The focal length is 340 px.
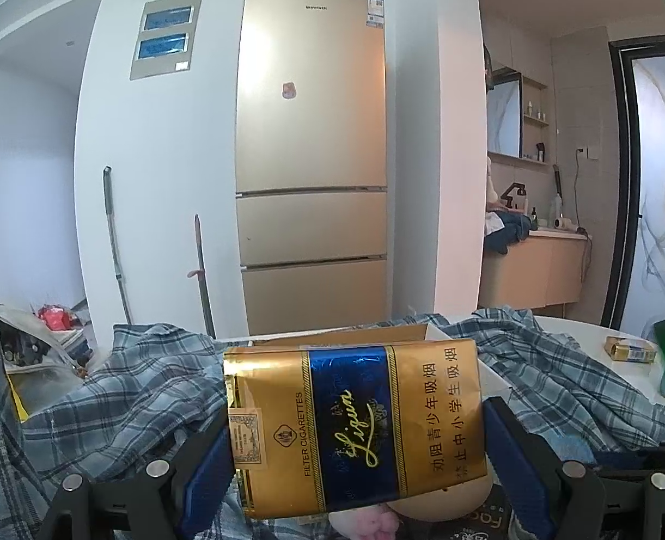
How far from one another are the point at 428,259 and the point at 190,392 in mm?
1255

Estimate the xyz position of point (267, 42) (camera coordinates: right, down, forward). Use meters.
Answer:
(-0.243, -0.796, 0.956)

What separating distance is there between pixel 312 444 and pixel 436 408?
41mm

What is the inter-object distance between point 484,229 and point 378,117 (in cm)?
68.4

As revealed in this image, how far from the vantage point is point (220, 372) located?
0.391 m

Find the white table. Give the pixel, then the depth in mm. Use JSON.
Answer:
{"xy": [584, 334], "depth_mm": 466}

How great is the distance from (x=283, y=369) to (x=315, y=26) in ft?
4.154

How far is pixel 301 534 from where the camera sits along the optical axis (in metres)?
0.166

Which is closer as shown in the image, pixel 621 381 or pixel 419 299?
pixel 621 381

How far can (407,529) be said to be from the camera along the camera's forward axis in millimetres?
156

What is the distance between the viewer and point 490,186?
4.407ft

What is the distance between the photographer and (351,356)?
100mm

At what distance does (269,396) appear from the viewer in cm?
9.4

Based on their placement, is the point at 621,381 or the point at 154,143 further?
the point at 154,143

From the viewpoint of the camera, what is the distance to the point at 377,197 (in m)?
1.163

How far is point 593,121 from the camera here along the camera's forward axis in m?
1.501

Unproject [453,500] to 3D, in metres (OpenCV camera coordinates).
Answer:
(0.069, 0.135, 0.154)
